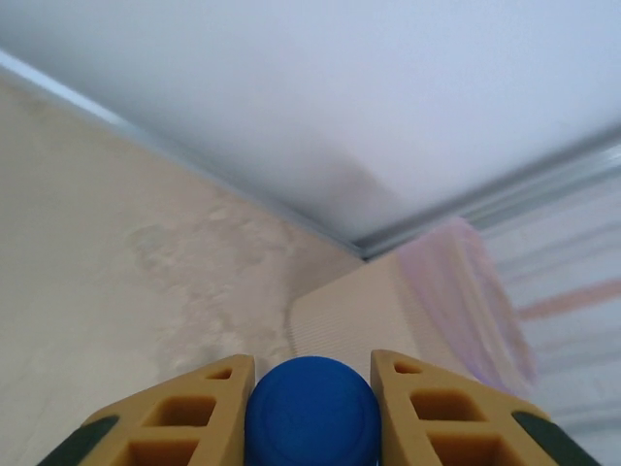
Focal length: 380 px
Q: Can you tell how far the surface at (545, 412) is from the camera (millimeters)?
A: 746 millimeters.
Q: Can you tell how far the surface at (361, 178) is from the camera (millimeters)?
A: 844 millimeters.
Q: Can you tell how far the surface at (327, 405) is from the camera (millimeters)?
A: 76 millimeters.
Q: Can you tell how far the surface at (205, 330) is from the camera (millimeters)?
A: 480 millimeters.
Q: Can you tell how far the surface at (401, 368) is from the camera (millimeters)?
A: 81 millimeters.
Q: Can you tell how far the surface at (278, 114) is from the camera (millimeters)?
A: 647 millimeters.
